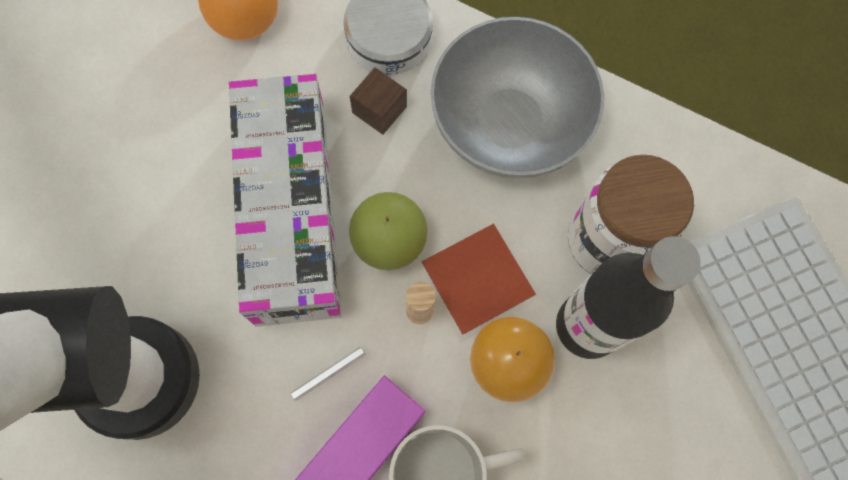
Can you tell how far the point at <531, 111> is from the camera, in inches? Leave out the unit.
29.0
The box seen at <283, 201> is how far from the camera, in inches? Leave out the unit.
25.1
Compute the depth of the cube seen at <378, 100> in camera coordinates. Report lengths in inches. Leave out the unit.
27.6
